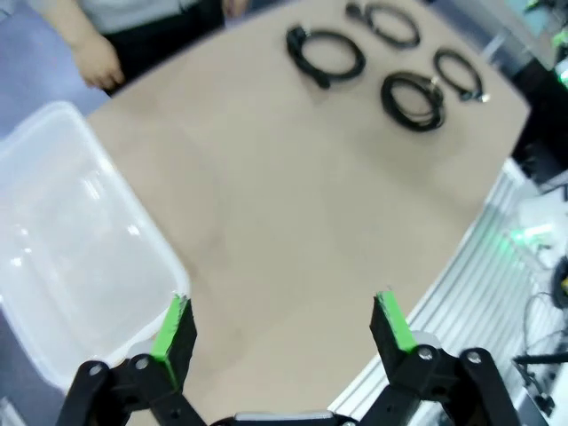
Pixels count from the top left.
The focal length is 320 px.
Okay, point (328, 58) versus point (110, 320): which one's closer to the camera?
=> point (110, 320)
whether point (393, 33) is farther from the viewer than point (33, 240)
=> yes
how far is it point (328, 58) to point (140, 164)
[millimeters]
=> approximately 408 millimetres
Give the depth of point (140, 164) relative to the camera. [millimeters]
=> approximately 453 millimetres
